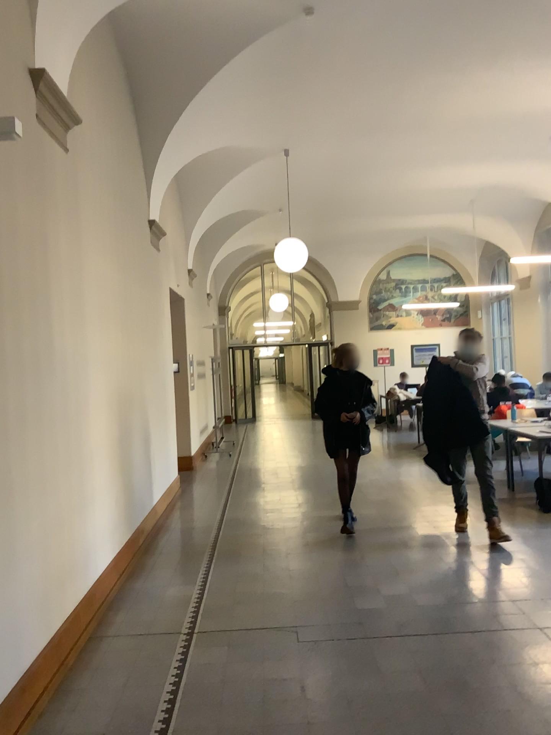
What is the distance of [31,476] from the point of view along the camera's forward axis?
300cm

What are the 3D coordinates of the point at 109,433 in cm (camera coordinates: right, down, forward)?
(-124, 56, 458)

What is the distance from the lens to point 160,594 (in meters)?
4.27

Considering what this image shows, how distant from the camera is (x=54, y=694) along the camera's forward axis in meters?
3.04

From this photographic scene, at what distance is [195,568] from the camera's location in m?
4.78

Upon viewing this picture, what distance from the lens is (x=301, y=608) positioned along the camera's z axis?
394 centimetres

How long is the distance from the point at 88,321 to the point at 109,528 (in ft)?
5.10

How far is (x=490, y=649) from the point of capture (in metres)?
3.30

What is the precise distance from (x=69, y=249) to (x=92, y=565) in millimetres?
2035

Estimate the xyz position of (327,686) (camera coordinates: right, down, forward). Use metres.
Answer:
(0.26, 1.60, 2.99)

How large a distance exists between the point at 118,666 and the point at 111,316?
8.35ft

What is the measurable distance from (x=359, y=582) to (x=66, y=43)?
13.0 feet

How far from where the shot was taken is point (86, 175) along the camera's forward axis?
4.30m

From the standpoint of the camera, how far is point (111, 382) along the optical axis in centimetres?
473

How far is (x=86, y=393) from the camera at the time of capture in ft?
13.1

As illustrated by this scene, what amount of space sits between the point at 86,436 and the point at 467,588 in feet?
8.98

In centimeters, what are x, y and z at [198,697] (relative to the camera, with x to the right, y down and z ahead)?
(-37, 163, 294)
